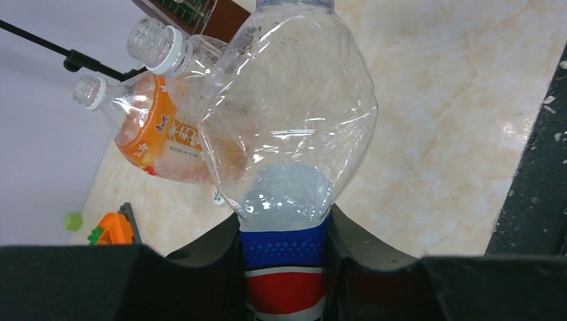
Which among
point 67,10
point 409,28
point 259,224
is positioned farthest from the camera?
point 67,10

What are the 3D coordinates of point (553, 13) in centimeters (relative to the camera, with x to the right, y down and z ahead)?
(21.5, -11.7, 22.9)

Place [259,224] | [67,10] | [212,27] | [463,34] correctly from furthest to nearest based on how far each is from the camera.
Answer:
[67,10], [212,27], [463,34], [259,224]

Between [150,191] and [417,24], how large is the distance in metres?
0.467

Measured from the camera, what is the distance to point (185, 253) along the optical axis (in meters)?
0.075

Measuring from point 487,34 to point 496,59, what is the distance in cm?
2.7

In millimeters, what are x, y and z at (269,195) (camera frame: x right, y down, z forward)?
(-4, 10, 88)

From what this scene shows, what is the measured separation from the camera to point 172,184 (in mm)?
479

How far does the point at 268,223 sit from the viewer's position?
87mm

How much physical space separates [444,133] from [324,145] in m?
0.208

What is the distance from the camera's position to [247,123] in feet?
0.298

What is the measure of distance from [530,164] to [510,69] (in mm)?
81

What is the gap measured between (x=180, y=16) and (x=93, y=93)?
19.5cm

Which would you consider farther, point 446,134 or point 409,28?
point 409,28

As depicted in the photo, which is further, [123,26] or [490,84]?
[123,26]

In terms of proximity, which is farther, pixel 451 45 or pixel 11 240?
pixel 11 240

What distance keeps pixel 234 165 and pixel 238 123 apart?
0.043ft

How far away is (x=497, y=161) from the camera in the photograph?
0.743 ft

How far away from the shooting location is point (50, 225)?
628 mm

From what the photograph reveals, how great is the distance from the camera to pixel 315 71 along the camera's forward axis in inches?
3.63

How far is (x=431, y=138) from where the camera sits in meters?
0.260

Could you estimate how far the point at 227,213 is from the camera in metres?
0.388

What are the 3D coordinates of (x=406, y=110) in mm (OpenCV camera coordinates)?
(118, -48, 279)
